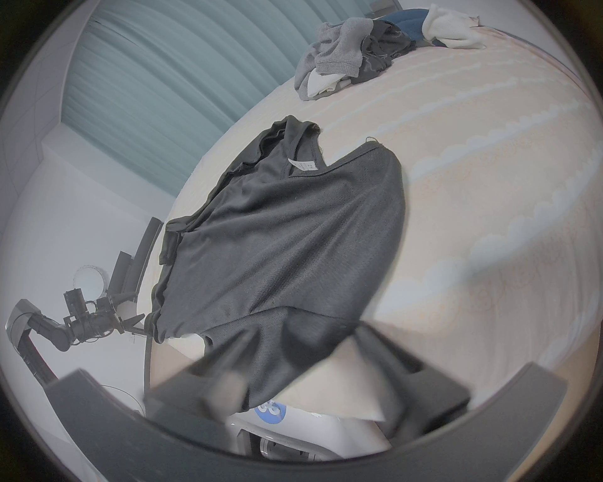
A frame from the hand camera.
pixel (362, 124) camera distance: 16 centimetres
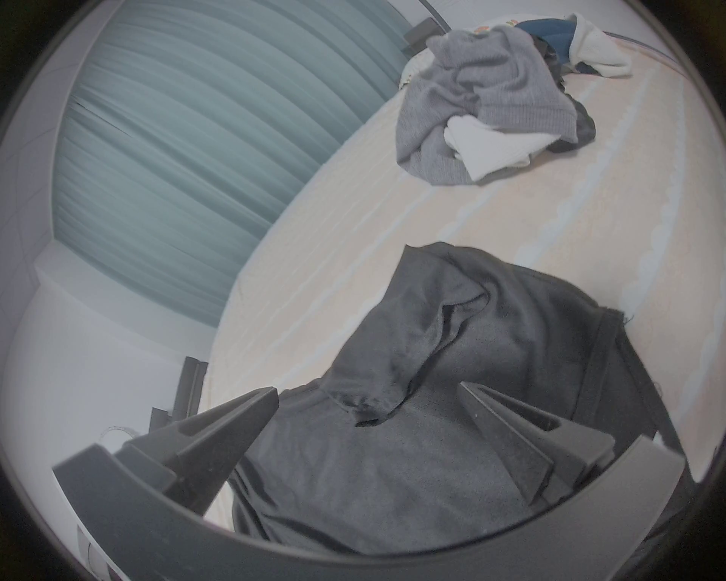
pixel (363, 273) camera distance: 24 centimetres
